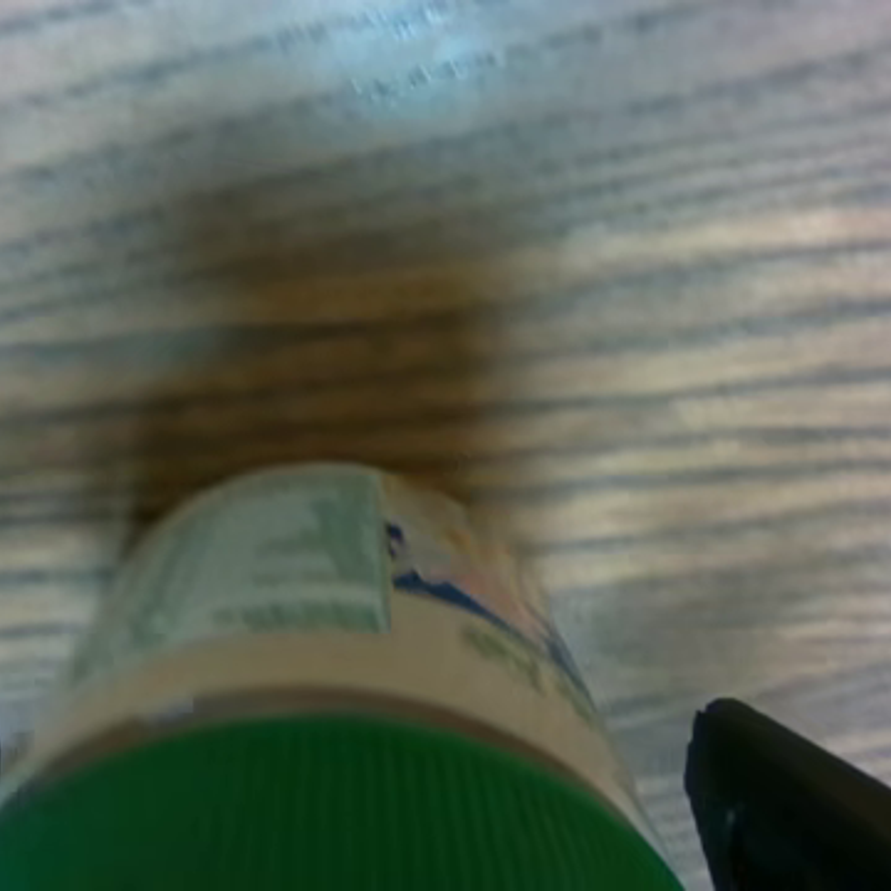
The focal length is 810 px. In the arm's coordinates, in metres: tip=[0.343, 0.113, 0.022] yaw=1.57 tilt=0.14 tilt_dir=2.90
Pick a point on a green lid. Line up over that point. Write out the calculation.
Green lid: at (327, 803)
Going straight down, the gripper lands at: (337, 617)
Offset right in the image ≈ -0.002 m
Offset up in the image ≈ 0.024 m, after correcting for the viewing angle (in raw pixels, the point is below the landing spot)
Image right, in the arm's axes = (cos(yaw), sin(yaw)) = (cos(1.57), sin(1.57)) = (0.001, 1.000)
Image up, in the arm's axes = (-sin(yaw), cos(yaw)) = (-1.000, 0.001)
Move = offset right * image right + offset up * image up = -0.002 * (0.001, 1.000) + 0.024 * (-1.000, 0.001) = (-0.024, -0.002) m
Goal = tip + move = (0.343, 0.113) + (-0.024, -0.002) = (0.319, 0.111) m
Distance to move = sqrt((-0.024)^2 + (-0.002)^2) = 0.024 m
Lined up before the move (within 0.02 m)? 0.024 >= 0.02, so no
